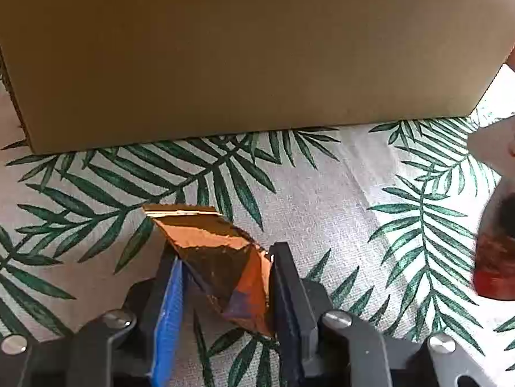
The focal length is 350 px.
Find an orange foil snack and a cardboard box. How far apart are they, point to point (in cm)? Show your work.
Orange foil snack: at (222, 256), depth ≈ 10.9 cm
Cardboard box: at (159, 2), depth ≈ 11.0 cm
Difference in the image plane ≈ 8.8 cm
Depth difference = 11.0 − 10.9 = 0.1 cm
Distance = √(difference in the image plane² + depth difference²) = √(8.8² + 0.1²) = 8.8 cm
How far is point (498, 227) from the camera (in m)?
0.109
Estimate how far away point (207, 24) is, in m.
0.123
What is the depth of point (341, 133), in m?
0.193
